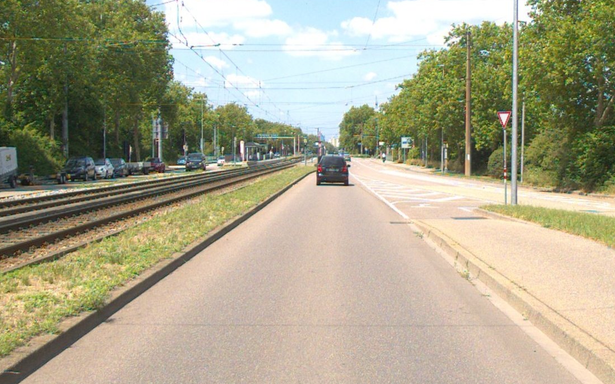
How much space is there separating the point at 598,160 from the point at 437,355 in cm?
4065

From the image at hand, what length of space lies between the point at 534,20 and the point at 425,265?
38421mm

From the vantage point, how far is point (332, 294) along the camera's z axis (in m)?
10.0

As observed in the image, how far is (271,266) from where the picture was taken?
12.4 m

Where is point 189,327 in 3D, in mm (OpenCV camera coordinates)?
(-1030, 1136, 8093)

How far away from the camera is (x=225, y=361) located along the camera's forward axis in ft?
22.5

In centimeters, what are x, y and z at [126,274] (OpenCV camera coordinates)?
(-202, 87, 1027)

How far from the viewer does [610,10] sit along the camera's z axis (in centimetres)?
3985

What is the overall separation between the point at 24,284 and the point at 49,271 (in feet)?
2.66

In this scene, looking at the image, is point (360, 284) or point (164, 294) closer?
point (164, 294)

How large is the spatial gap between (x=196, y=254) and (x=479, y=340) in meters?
7.16

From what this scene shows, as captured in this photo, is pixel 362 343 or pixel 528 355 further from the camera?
pixel 362 343

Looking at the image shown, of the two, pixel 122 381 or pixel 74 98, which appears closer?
pixel 122 381

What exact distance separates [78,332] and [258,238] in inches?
360

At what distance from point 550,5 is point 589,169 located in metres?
9.26

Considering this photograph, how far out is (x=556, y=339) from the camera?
7.51 meters

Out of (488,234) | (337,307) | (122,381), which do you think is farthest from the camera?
(488,234)

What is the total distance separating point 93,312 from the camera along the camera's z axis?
26.6ft

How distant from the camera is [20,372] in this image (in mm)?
6250

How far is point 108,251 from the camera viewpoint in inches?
515

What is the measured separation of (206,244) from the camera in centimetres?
1507

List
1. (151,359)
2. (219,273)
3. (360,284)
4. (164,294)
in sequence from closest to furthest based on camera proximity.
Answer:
(151,359), (164,294), (360,284), (219,273)

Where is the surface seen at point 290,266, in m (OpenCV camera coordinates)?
(-0.22, 0.98, 12.45)
